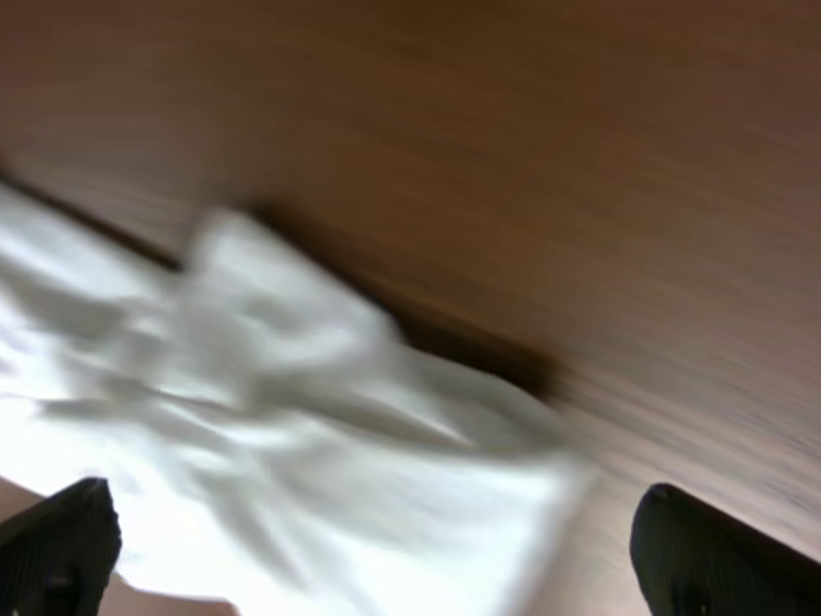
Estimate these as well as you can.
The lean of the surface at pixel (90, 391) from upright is 74 degrees.
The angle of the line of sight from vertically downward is 21 degrees.
